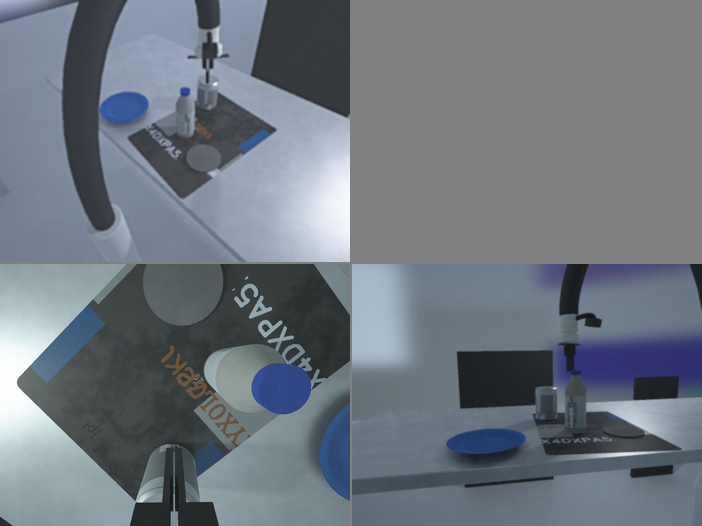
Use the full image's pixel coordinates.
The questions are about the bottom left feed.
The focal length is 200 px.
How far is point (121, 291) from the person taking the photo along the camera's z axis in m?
0.267

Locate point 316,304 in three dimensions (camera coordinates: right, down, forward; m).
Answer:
(0.187, -0.120, 0.263)

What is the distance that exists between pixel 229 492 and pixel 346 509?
0.626 ft

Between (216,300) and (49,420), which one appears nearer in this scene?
(216,300)

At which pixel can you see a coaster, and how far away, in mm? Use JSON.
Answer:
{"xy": [182, 291], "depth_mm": 261}

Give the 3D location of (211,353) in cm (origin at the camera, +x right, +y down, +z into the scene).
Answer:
(5.2, -5.9, 27.9)

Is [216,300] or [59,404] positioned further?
[59,404]

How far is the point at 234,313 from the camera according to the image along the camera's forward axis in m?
0.268

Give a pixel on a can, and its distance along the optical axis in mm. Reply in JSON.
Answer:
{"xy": [156, 478], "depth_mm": 221}

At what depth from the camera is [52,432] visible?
31.2 centimetres

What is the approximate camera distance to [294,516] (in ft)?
1.070

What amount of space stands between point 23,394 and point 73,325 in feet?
0.431

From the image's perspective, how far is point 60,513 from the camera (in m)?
0.340

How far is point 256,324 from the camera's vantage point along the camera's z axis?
27.0 cm

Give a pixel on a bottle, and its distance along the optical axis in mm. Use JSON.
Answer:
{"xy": [267, 384], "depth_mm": 116}

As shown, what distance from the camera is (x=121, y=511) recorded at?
33.5 cm

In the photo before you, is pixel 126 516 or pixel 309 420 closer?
pixel 309 420

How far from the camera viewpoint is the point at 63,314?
0.907 ft

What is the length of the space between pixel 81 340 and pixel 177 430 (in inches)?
7.53

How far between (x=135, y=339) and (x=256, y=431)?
22.4 centimetres
